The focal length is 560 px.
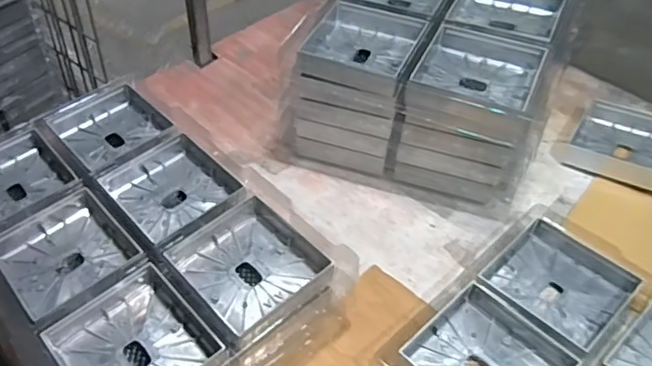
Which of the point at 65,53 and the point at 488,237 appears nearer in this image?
the point at 488,237

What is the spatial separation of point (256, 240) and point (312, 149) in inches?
9.78

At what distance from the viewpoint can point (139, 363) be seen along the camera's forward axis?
54.6cm

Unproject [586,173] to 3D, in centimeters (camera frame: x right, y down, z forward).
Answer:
(38.2, -1.3, 91.8)

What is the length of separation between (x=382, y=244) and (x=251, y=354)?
27.9cm

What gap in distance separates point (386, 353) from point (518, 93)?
0.373m

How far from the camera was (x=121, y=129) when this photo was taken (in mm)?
788

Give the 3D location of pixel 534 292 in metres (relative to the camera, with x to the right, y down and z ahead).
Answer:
(0.250, 0.135, 0.735)

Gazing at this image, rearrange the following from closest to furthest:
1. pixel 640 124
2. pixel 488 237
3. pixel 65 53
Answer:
pixel 488 237, pixel 640 124, pixel 65 53

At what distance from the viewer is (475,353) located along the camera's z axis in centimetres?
66.2

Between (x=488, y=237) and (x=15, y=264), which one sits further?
(x=488, y=237)

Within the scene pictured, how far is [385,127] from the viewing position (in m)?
0.793

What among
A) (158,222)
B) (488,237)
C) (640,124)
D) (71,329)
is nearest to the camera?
(71,329)

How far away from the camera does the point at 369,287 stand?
0.730m

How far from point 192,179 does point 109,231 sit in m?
0.130

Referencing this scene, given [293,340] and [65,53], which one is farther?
[65,53]

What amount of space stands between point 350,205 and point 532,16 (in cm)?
38.8

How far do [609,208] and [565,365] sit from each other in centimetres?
29.8

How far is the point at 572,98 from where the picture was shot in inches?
42.07

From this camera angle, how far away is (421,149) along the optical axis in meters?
0.793

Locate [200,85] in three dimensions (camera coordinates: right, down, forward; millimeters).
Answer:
(-230, -177, 1004)

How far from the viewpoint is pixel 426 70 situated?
0.790 m

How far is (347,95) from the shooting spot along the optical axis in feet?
2.516
